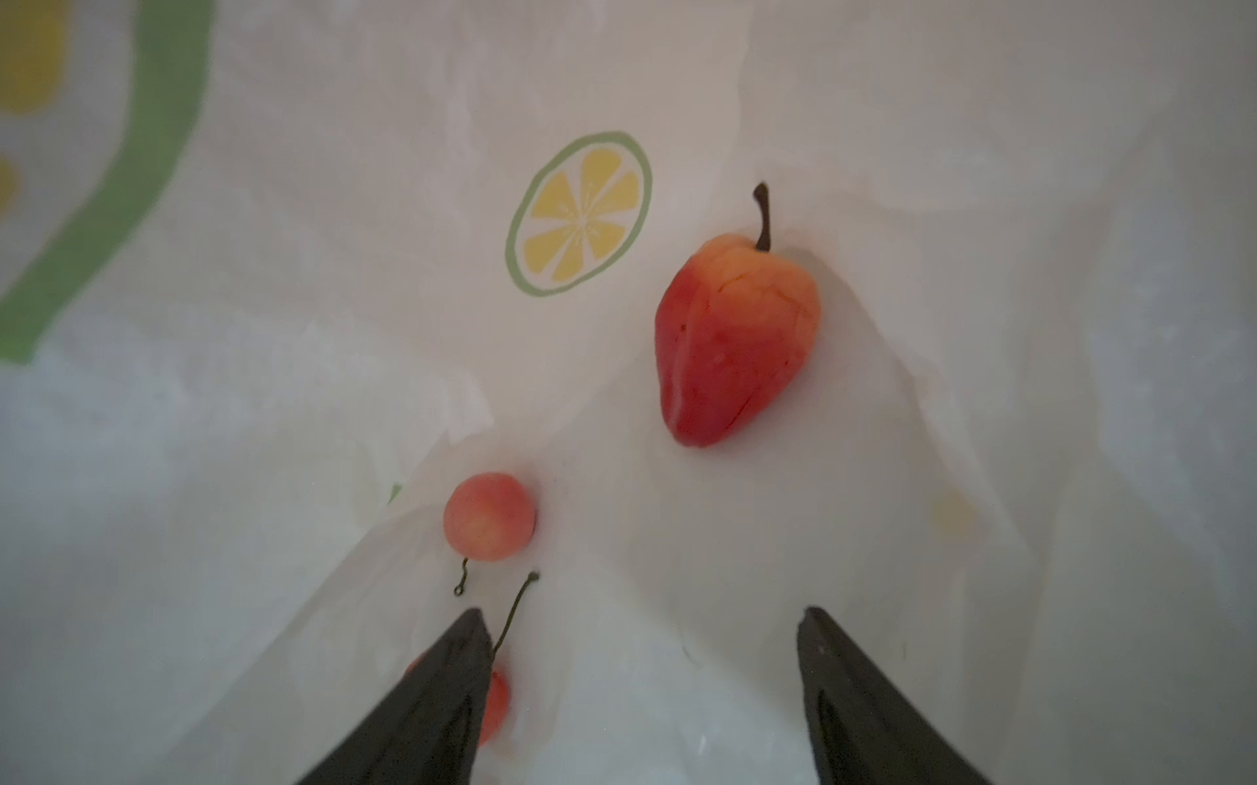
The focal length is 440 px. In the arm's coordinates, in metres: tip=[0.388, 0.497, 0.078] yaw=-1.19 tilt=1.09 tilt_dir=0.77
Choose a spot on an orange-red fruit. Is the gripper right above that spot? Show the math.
Orange-red fruit: pixel (491, 508)
Going straight down, the gripper lands at: (757, 633)
Error right in the image ≈ -0.109 m
Error up in the image ≈ 0.047 m
Image right, in the arm's axes = (cos(yaw), sin(yaw)) = (cos(-1.19), sin(-1.19)) = (0.372, -0.928)
Image up, in the arm's axes = (-sin(yaw), cos(yaw)) = (0.928, 0.372)
Move = error right × image right + error up × image up = -0.109 × (0.372, -0.928) + 0.047 × (0.928, 0.372) = (0.003, 0.119) m
New position = tip + move = (0.388, 0.497) + (0.003, 0.119) = (0.391, 0.616) m
Distance to move = √(0.003² + 0.119²) = 0.119 m
Lined up (within 0.02 m)? 0.119 ≥ 0.02, so no
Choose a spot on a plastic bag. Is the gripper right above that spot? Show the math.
Plastic bag: pixel (984, 486)
Going straight down, the gripper lands at: (757, 633)
Error right in the image ≈ 0.070 m
Error up in the image ≈ 0.033 m
Image right, in the arm's axes = (cos(yaw), sin(yaw)) = (cos(-1.19), sin(-1.19)) = (0.372, -0.928)
Image up, in the arm's axes = (-sin(yaw), cos(yaw)) = (0.928, 0.372)
Move = error right × image right + error up × image up = 0.070 × (0.372, -0.928) + 0.033 × (0.928, 0.372) = (0.057, -0.053) m
New position = tip + move = (0.388, 0.497) + (0.057, -0.053) = (0.445, 0.444) m
Distance to move = √(0.057² + (-0.053)²) = 0.078 m
Lined up (within 0.02 m)? 0.078 ≥ 0.02, so no
